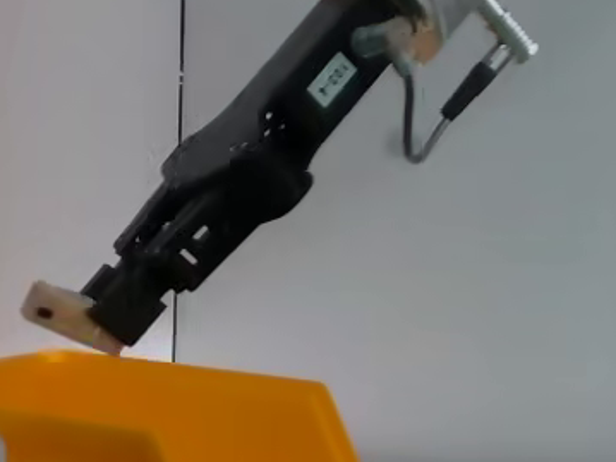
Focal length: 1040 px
Q: Please report the distance between the lens and point (254, 375). (in meters) A rough figure will do.
A: Approx. 0.55 m
Q: How far apart are point (16, 196) and point (467, 402) in real space, point to point (meters)? A rough figure will do.
A: Approx. 0.38 m
Q: Depth to point (448, 438), please. (in meters) A rough figure will do.
A: Approx. 0.84 m
Q: In this picture, how far from the camera is point (251, 304) (meters)? A rough figure will do.
A: Approx. 0.90 m
Q: I'd like to know which is nearer the camera: point (467, 402) or point (9, 263).
A: Point (9, 263)
Q: What's the z-distance of point (344, 433) from the camera (meters)? A rough figure will do.
A: Approx. 0.53 m
Q: What's the distance to point (16, 196) from the camera position (meters)? A rough figure will do.
A: Approx. 0.71 m
